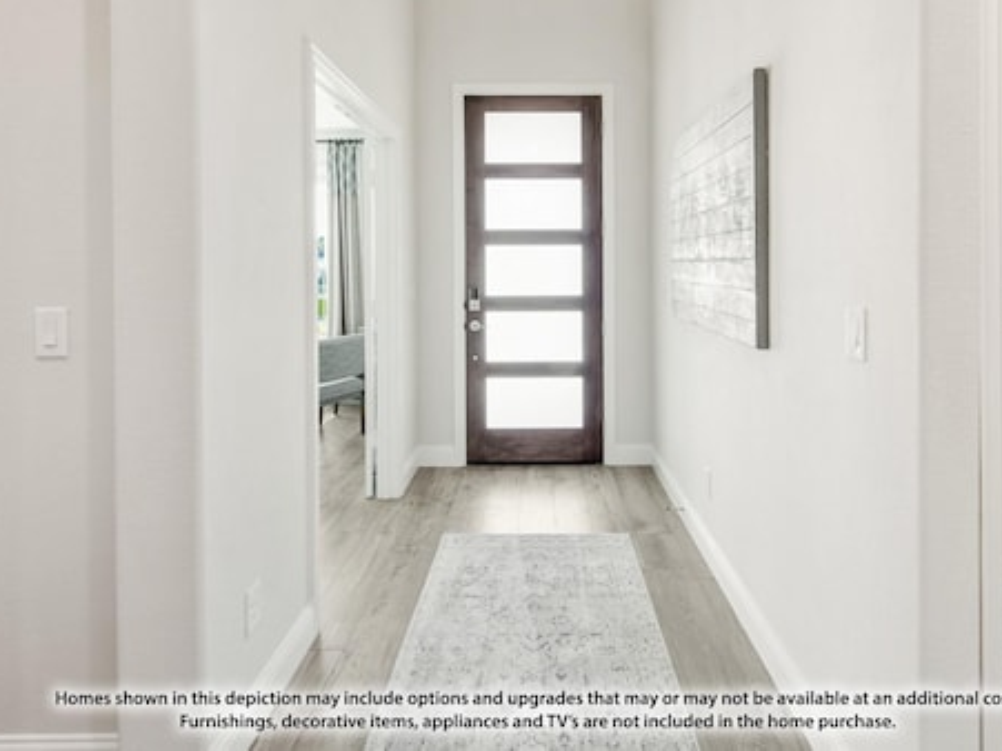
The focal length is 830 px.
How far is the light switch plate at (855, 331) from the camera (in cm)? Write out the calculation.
Opposite edges: (856, 305), (856, 361)
Actual size ≈ 12.9 cm
Size in pixels = 361 − 305 = 56 px
Distance from the camera = focal length × actual size / size in pixels = 830 × 12.9 / 56 = 191.2 cm
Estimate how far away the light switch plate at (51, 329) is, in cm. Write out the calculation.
Opposite edges: (51, 306), (51, 359)
Actual size ≈ 13.2 cm
Size in pixels = 359 − 306 = 53 px
Distance from the camera = focal length × actual size / size in pixels = 830 × 13.2 / 53 = 206.7 cm
